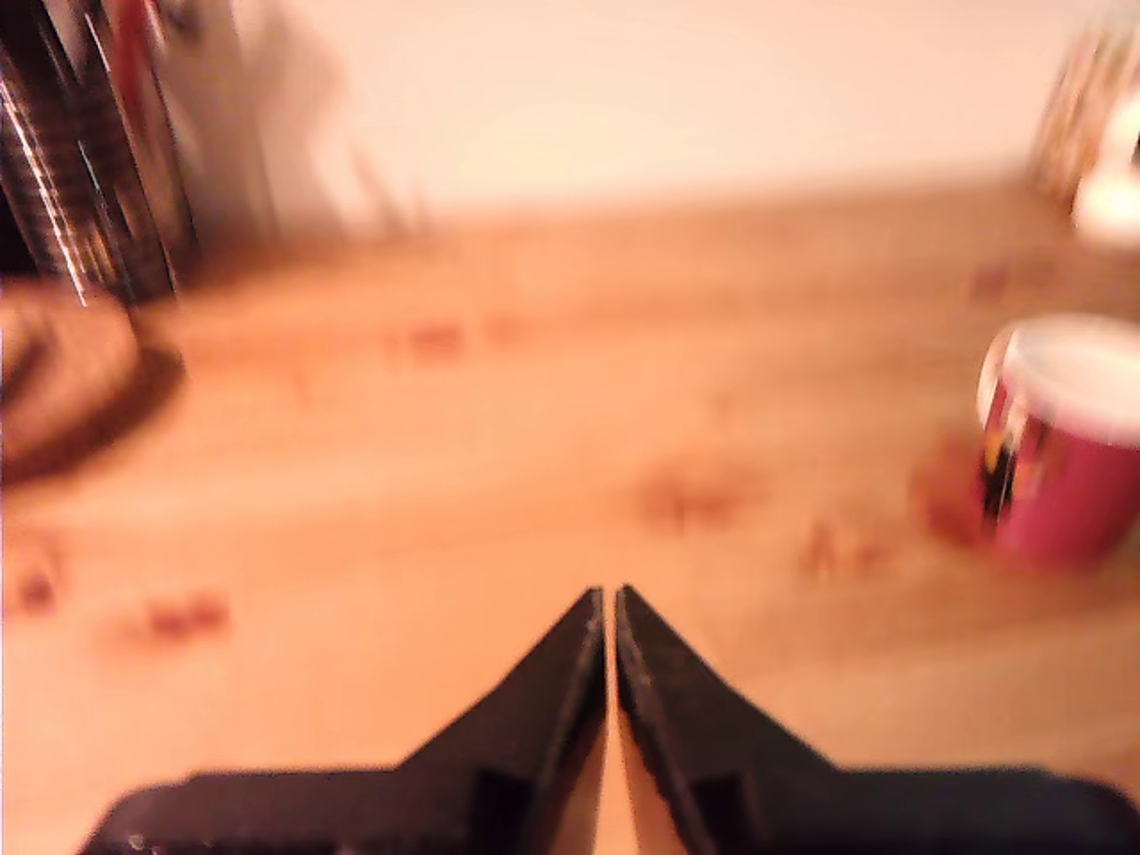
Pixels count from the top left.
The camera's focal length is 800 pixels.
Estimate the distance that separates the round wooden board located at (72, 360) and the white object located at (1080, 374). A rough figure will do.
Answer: roughly 518 mm
